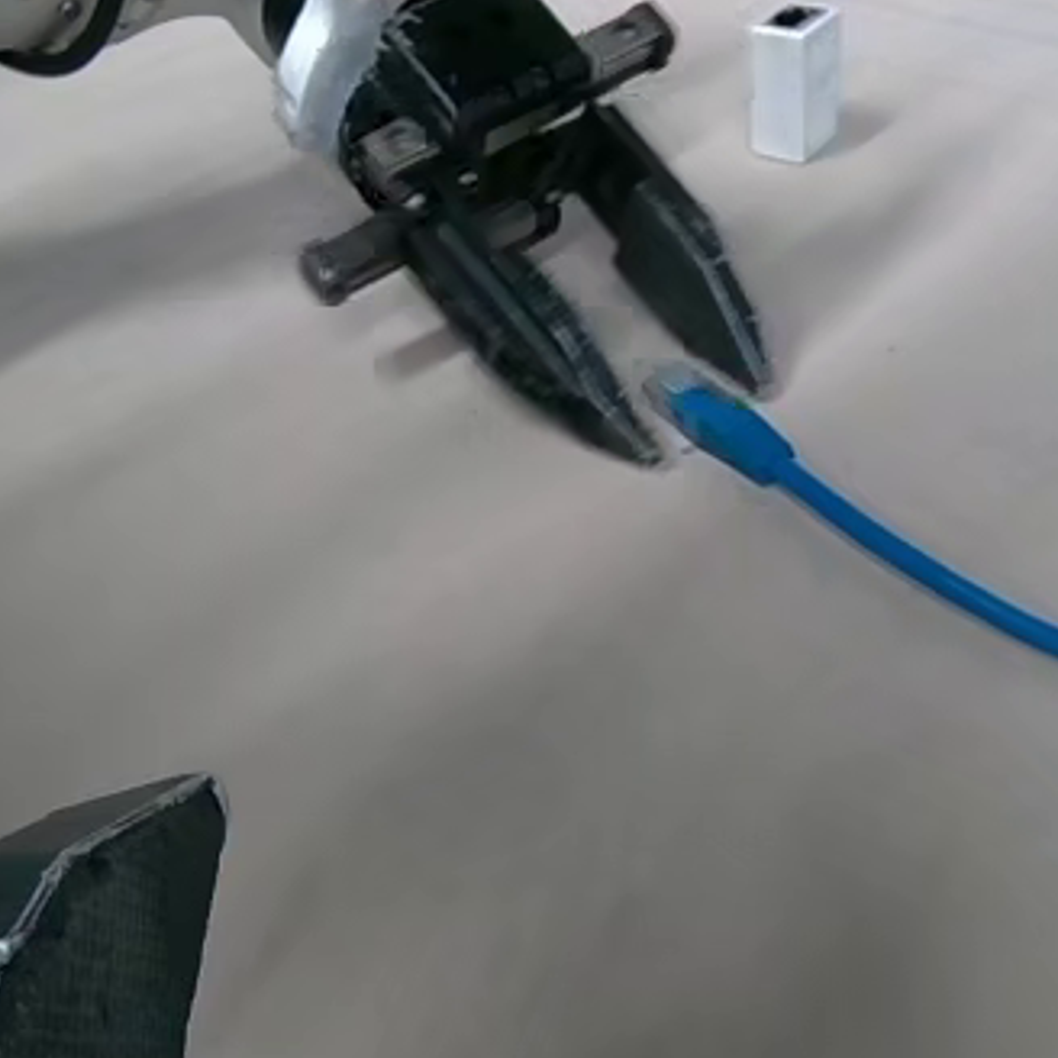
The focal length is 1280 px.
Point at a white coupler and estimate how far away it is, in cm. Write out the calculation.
Position in the image: (798, 85)
Edge pixels: (795, 4), (795, 162)
Apparent span = 162 - 4 = 158 px
Actual span ≈ 4.2 cm
Distance = focal length * actual span / apparent span = 1280 * 4.2 / 158 = 34.0 cm
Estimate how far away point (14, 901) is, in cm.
7.2
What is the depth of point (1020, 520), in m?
0.23
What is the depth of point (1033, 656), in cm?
20.7
